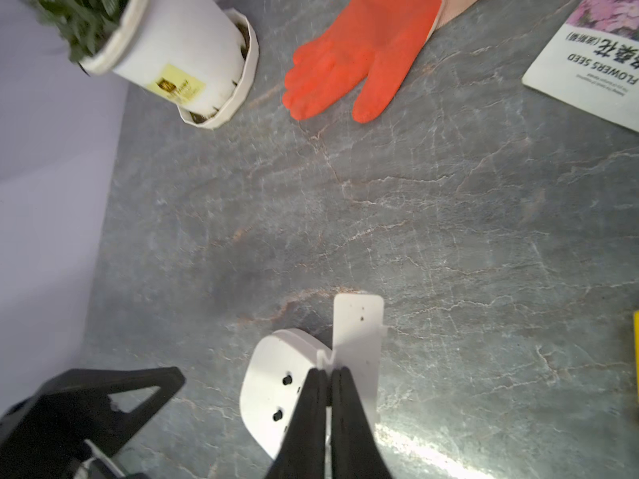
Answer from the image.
How far does the camera sit from the alarm @ x=271, y=381? Reply in plain English. -> From the viewpoint of this photo, the alarm @ x=271, y=381 is 246 millimetres away.
What's the depth to pixel x=576, y=265? Reply in plain English. -> In this image, the depth of pixel x=576, y=265 is roughly 175 millimetres.
Depth reading at pixel x=467, y=70? Reply in plain English. -> The camera is separated from pixel x=467, y=70 by 225 millimetres.
Pixel x=351, y=151 further away than pixel x=502, y=192? -> Yes
